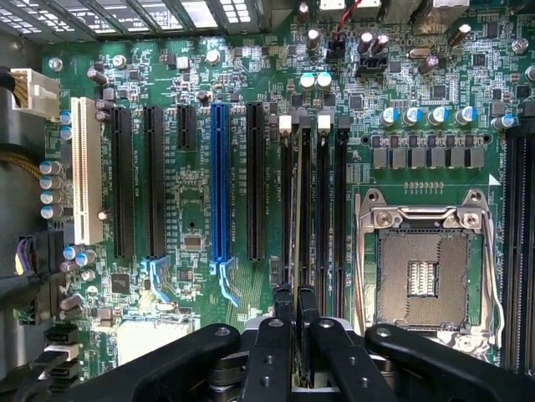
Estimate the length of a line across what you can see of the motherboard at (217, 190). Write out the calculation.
True size ≈ 27.2 cm
Edges: (43, 197), (506, 179)
Apparent size = sqrt((506 - 43)^2 + (197 - 179)^2) = 463 px
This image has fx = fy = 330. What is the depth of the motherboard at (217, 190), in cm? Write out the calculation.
Depth = focal length * true size / apparent size = 330 * 27.2 / 463 = 19.4 cm
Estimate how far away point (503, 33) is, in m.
0.179
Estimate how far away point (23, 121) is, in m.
0.199
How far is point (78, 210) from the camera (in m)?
0.191
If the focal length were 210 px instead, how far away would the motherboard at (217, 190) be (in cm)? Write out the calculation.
Depth = focal length * true size / apparent size = 210 * 27.2 / 463 = 12.3 cm
